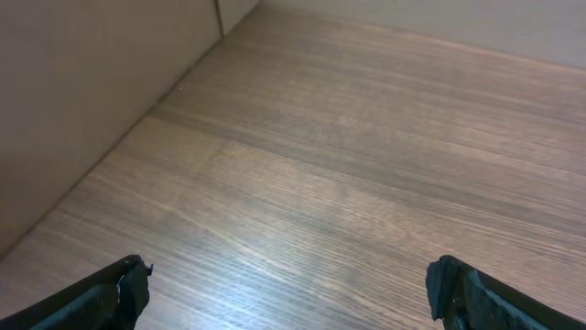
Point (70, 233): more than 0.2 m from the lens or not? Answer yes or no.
Yes.
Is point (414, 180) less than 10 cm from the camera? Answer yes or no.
No.
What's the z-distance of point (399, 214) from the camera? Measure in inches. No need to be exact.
Approximately 10 in.
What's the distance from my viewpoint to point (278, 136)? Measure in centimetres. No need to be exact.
Approximately 31 cm.
